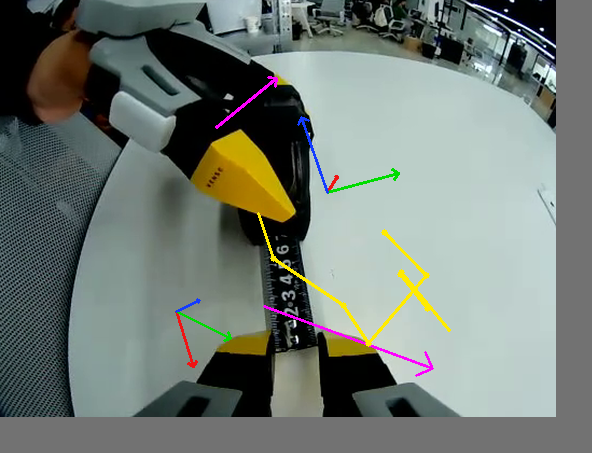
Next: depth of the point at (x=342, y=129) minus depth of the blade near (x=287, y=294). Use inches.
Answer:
My estimate is 4.4 inches.
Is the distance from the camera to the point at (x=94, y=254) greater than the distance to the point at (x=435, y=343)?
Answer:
Yes.
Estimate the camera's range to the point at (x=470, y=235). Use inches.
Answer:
Maybe 5.6 inches.
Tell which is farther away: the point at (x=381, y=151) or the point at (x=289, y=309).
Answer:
The point at (x=381, y=151) is the more distant one.
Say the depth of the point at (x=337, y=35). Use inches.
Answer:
The depth is 130.5 inches.
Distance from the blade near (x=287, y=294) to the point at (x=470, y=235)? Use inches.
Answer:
Close to 6.4 inches.
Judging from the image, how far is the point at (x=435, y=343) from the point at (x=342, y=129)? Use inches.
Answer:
approx 8.5 inches
